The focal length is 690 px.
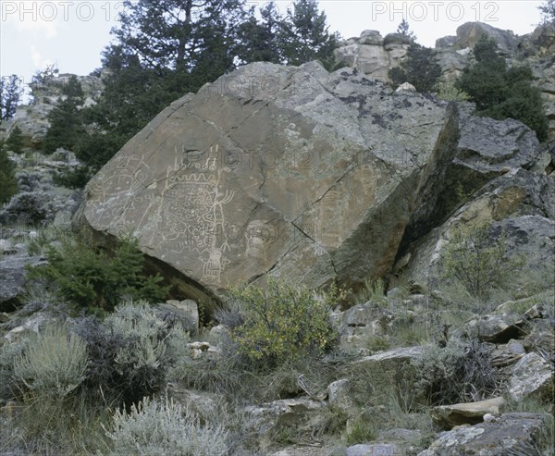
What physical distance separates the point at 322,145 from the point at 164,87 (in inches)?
361

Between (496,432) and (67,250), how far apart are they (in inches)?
232

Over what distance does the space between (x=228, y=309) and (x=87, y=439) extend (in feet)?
10.8

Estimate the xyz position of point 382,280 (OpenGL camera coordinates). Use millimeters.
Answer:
(1332, -669, -8727)

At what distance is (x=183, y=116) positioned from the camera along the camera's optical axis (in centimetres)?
955

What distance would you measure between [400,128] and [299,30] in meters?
14.2

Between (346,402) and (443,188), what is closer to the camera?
(346,402)

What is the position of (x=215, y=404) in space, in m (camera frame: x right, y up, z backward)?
(-0.47, -1.34, -5.23)

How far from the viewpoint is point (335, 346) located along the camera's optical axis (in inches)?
234

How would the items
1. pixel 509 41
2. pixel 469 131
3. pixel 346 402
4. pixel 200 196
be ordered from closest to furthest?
pixel 346 402 → pixel 200 196 → pixel 469 131 → pixel 509 41

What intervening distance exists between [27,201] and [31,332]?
21.8 feet

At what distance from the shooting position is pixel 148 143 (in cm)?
944

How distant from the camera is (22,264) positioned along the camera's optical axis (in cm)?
859

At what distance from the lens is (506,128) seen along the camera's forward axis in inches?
476

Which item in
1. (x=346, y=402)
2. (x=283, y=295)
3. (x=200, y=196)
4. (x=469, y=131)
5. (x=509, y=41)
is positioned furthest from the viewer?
(x=509, y=41)

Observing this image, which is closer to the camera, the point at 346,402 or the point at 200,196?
the point at 346,402

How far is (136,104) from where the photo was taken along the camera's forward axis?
16078 mm

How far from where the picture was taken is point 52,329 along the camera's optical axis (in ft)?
19.8

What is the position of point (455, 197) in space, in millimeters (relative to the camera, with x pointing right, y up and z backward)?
(2577, 442, -9953)

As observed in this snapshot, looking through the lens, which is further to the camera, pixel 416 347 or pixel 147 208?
pixel 147 208

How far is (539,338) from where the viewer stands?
485cm

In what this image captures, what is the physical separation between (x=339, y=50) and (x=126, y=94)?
16355 mm

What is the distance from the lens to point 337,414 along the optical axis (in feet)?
16.2
